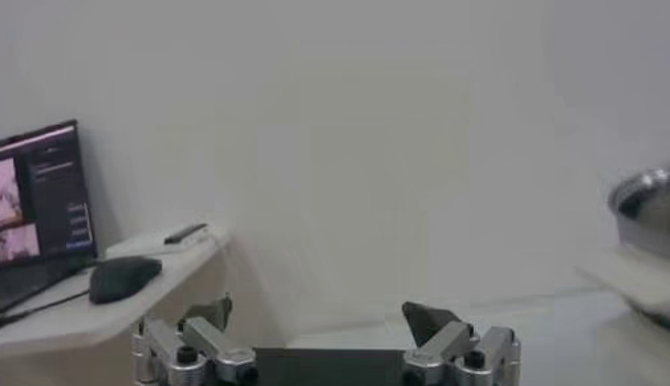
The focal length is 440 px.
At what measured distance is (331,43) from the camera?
2.203ft

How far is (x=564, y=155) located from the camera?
0.649 metres

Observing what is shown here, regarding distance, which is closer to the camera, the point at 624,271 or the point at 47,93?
the point at 624,271

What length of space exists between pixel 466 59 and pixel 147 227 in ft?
1.954

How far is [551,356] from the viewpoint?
55.0 centimetres

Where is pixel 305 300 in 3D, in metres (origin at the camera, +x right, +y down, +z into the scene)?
(-0.051, 0.183, 0.742)

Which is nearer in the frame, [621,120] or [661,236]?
[661,236]

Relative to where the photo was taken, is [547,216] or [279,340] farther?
[279,340]

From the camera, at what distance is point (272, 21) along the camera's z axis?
679mm

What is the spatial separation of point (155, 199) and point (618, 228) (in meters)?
0.671

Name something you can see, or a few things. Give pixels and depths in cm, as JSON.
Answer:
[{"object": "laptop", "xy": [8, 206], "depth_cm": 75.8}]

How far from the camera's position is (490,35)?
2.093ft

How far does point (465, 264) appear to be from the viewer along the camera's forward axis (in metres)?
0.694

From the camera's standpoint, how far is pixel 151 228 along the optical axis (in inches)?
29.94

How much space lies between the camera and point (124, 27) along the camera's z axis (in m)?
0.715

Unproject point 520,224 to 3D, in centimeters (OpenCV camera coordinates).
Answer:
(27.6, 4.8, 67.3)

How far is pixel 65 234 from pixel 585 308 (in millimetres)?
839

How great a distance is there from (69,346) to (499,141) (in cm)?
60.8
